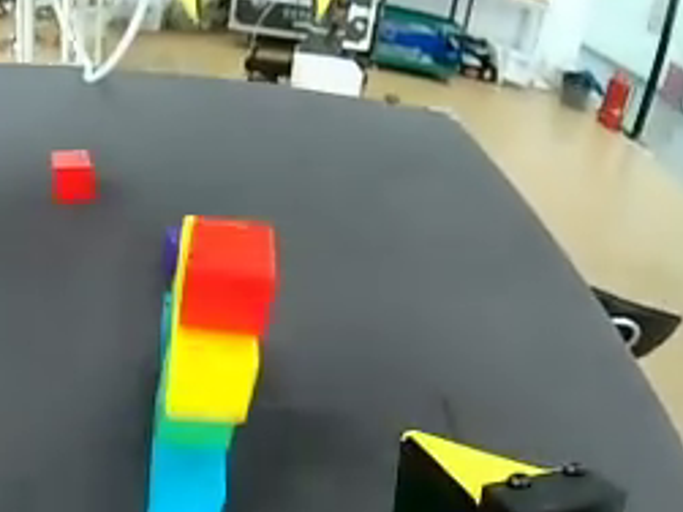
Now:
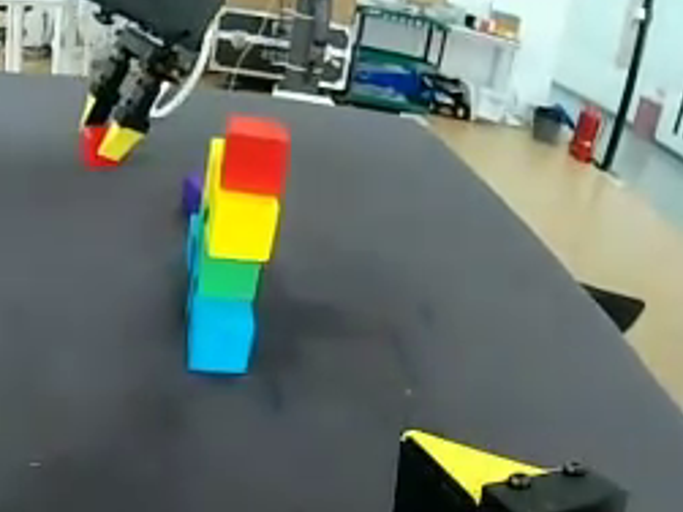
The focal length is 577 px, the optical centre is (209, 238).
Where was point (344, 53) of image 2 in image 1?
[368, 12]
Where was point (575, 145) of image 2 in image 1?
[604, 113]
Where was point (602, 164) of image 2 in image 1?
[631, 133]
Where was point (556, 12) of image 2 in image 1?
out of view
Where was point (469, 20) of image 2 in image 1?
out of view
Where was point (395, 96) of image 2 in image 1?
[421, 57]
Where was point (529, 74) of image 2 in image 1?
[557, 37]
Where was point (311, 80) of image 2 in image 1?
[334, 41]
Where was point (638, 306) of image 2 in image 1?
[674, 318]
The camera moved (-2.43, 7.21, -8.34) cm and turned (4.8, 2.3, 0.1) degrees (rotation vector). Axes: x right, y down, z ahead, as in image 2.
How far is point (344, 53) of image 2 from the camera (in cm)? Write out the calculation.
Same point in image 1: (368, 12)
Lens distortion: too large to triangulate
Estimated depth ≈ 377.3 cm
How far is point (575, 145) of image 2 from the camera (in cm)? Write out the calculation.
Same point in image 1: (604, 113)
Lens distortion: too large to triangulate
Estimated depth ≈ 396.2 cm
